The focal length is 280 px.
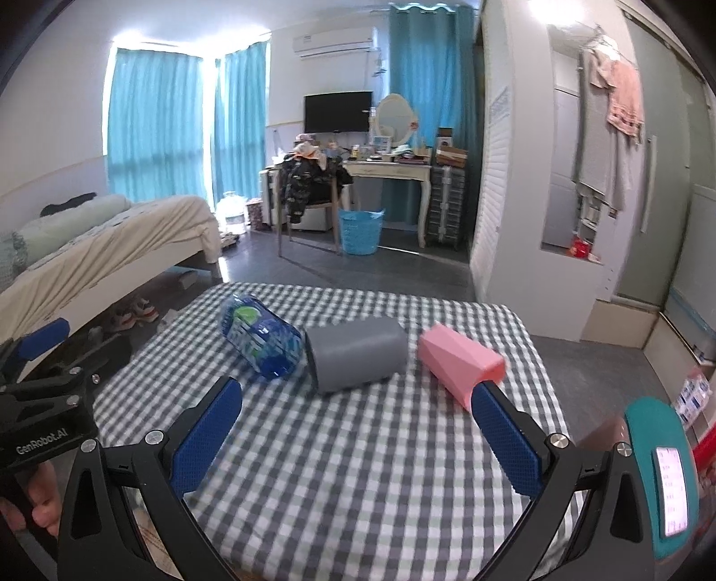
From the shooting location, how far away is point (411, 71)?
1.94 m

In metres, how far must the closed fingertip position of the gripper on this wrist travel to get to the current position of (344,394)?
0.18

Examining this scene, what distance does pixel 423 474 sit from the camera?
205mm

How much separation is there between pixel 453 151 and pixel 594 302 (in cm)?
160.0

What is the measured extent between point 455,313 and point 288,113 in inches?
122.37

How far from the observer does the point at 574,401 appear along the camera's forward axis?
802 millimetres

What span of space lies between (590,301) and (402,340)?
4.348 feet

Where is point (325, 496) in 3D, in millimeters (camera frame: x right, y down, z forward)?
(-27, 164, 187)

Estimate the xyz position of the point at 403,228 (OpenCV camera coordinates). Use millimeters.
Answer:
(465, -721, 2687)

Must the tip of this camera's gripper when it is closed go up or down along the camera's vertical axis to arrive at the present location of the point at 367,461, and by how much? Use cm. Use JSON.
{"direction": "down", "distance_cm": 10.9}

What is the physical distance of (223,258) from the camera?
2.13 meters

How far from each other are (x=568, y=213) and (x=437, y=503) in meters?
1.30

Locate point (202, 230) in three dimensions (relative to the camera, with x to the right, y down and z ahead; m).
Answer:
(-0.961, -0.435, 1.485)

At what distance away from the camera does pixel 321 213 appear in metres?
2.57

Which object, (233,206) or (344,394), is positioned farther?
(233,206)

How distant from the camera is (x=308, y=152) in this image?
1596 millimetres

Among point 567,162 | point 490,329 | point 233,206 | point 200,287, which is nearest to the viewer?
point 490,329

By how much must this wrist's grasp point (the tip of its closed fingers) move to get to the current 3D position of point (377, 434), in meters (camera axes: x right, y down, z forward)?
(0.019, 0.095, 0.118)

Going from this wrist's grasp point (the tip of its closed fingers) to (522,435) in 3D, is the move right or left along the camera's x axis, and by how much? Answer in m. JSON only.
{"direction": "right", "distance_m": 0.050}

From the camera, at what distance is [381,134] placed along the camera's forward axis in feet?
7.49

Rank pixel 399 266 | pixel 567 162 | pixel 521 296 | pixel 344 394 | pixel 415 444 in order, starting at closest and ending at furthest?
pixel 415 444, pixel 344 394, pixel 567 162, pixel 521 296, pixel 399 266

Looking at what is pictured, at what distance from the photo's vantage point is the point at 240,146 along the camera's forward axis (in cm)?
292.5

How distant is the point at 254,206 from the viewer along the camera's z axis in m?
2.77

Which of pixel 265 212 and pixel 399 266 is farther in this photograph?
pixel 265 212

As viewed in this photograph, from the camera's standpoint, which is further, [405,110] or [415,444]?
[405,110]

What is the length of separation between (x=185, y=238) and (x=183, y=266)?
35.3 cm

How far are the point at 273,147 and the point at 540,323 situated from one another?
313.8cm
